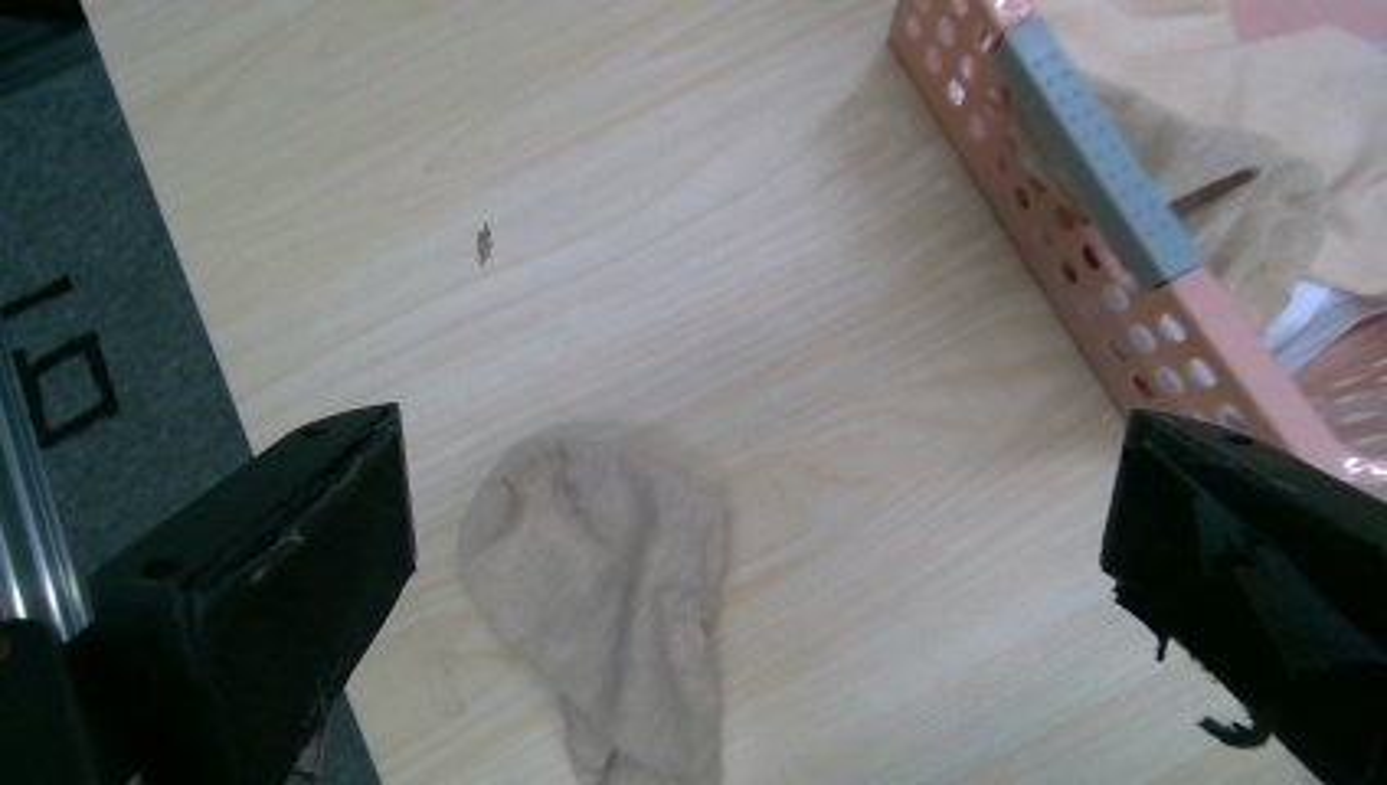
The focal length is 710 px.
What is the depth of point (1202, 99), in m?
0.255
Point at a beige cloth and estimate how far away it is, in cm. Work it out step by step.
Position in the image: (593, 524)
Edges: (482, 611), (718, 611)
Size in the image = 718 - 482 = 236 px
Real size: about 8.4 cm
Distance from the camera = focal length * real size / size in the image = 710 * 8.4 / 236 = 25.3 cm
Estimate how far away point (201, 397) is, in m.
0.919
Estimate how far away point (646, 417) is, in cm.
26.1
